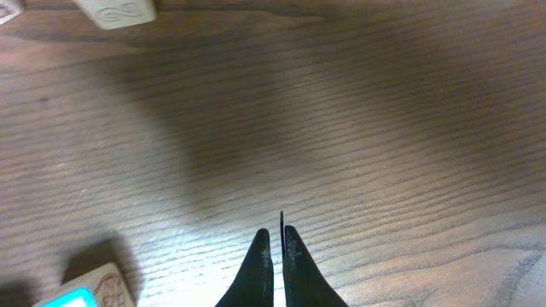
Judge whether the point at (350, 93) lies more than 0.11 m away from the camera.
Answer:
Yes
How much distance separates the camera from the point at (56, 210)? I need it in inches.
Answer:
Roughly 5.6 in
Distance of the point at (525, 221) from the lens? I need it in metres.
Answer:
Roughly 0.184 m
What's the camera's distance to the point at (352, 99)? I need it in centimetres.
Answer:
Roughly 17.0 cm
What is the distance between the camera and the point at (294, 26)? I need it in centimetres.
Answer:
Roughly 16.7 cm
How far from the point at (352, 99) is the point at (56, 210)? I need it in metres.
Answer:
Roughly 0.176 m
